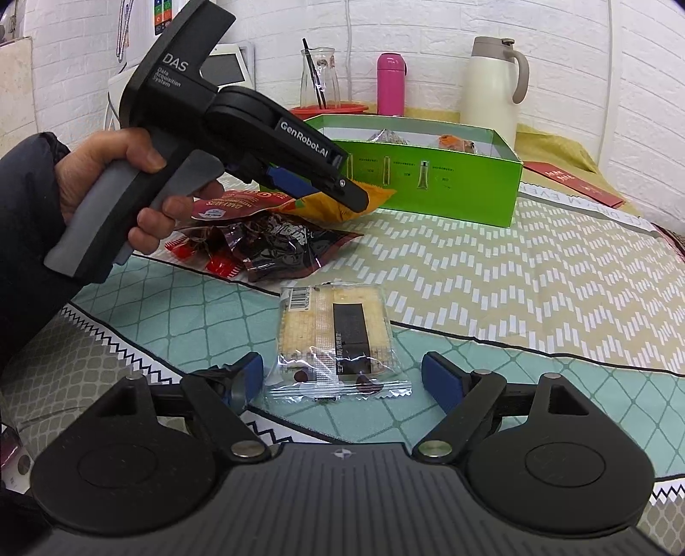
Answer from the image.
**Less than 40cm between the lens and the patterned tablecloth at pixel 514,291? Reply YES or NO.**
YES

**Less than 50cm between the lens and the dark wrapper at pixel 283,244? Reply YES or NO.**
YES

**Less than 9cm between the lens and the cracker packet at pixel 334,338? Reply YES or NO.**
NO

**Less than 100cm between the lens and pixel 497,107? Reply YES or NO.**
YES

